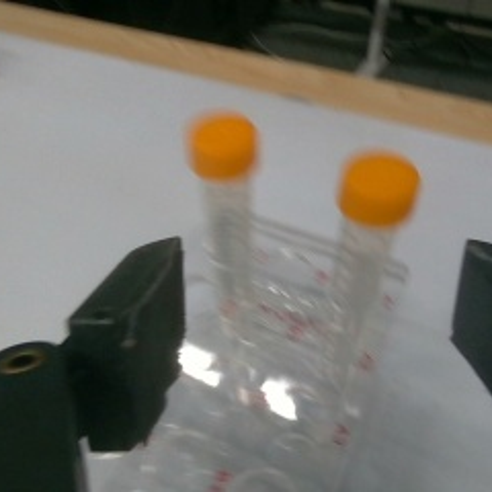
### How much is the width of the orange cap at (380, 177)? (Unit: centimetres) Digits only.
1.9

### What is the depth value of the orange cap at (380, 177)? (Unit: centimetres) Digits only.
11.5

